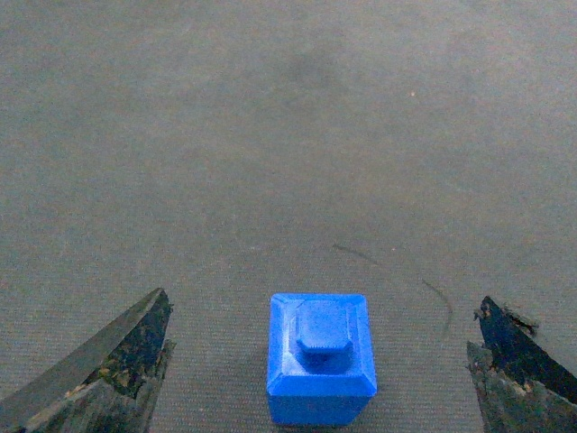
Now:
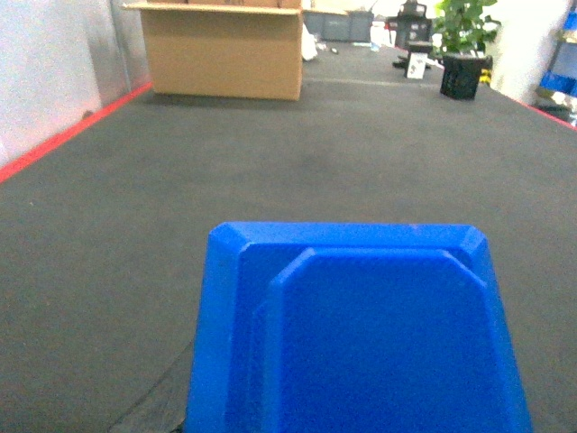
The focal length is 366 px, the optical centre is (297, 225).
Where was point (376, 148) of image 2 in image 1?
[407, 41]
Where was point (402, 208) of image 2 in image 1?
[447, 161]
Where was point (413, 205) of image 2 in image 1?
[465, 154]
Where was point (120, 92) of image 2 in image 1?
out of view
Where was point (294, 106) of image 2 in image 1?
out of view
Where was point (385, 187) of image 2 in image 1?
[420, 116]
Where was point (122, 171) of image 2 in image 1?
[6, 88]
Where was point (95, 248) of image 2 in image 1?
out of view
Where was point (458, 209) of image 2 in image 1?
[539, 163]
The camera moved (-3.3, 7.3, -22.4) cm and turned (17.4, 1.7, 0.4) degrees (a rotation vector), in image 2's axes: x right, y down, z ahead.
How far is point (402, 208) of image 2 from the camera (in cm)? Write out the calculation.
Same point in image 1: (447, 161)
Lens distortion: small
Corrected for the turn = (447, 161) rotated by (-17.4, -1.7, -0.4) degrees = (433, 272)
Shift in y = 272 - 208 = 64 px
Pixels from centre = 272 - 225 = 47 px
Depth = (focal length * move down - pixels from centre * move ahead) / shift = (366 * 7.3 - 47 * (-22.4)) / 64 = (2671.8 - (-1052.8)) / 64 = 3724.6 / 64 = 58.2 cm
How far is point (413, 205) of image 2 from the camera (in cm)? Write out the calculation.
Same point in image 1: (465, 154)
Lens distortion: small
Corrected for the turn = (465, 154) rotated by (-17.4, -1.7, -0.4) degrees = (450, 265)
Shift in y = 265 - 205 = 60 px
Pixels from centre = 265 - 225 = 40 px
Depth = (focal length * move down - pixels from centre * move ahead) / shift = (366 * 7.3 - 40 * (-22.4)) / 60 = (2671.8 - (-896)) / 60 = 3567.8 / 60 = 59.5 cm
